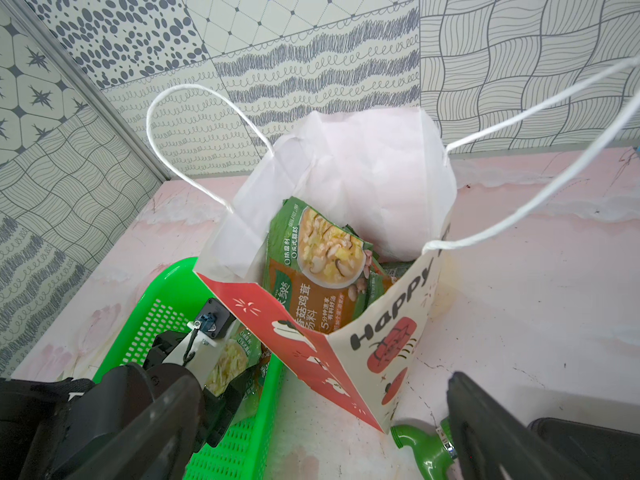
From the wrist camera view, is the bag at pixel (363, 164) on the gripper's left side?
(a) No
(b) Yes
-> a
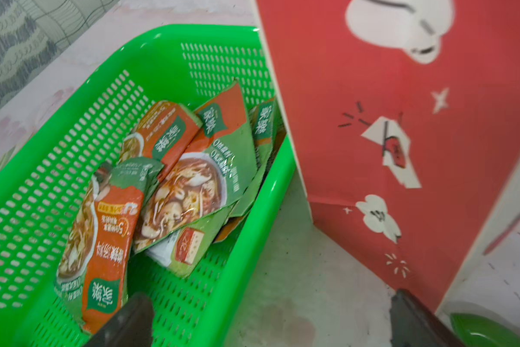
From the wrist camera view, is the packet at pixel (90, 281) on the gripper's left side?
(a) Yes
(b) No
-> a
